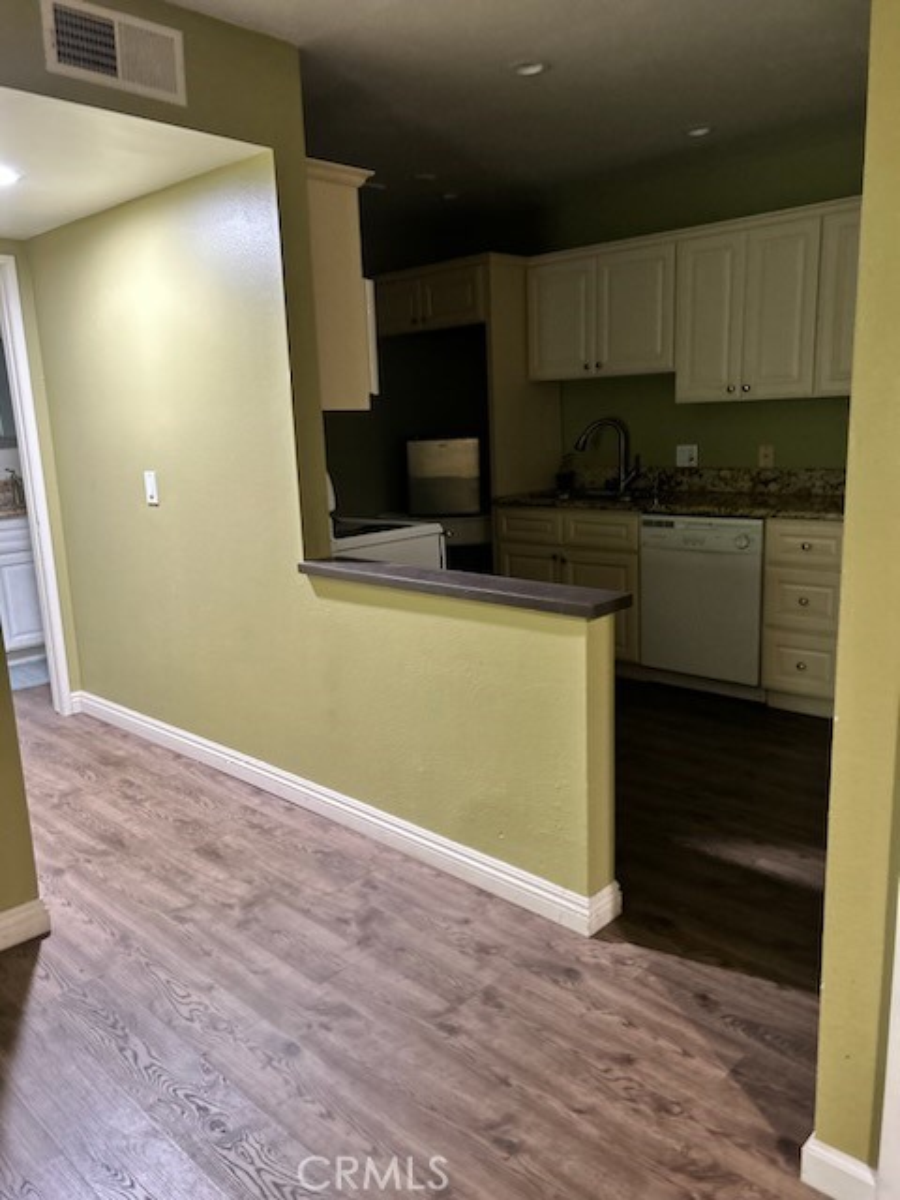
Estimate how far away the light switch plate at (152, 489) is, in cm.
346.2
